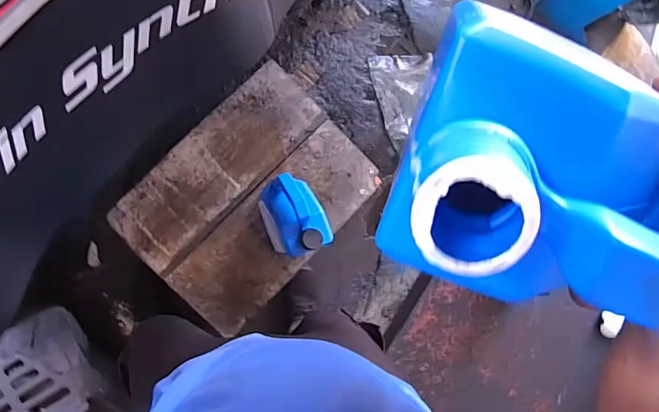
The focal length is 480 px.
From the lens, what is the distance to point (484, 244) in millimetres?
140

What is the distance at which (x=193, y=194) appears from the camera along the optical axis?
1.022 metres

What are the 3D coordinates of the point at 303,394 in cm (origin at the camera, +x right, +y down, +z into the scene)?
(-1.9, 14.2, 33.7)

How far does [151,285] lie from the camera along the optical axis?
1.450 metres

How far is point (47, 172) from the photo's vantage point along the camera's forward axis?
0.316 meters

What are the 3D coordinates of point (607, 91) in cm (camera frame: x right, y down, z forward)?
(9.1, -3.6, 13.2)

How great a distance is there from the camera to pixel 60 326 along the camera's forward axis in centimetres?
102.2

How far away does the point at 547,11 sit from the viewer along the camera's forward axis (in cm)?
150.5

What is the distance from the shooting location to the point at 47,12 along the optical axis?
0.777 feet

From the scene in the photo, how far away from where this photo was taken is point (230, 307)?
1.018m

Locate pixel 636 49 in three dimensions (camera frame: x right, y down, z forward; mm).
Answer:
(1407, -694, 1754)

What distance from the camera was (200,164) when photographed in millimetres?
1030
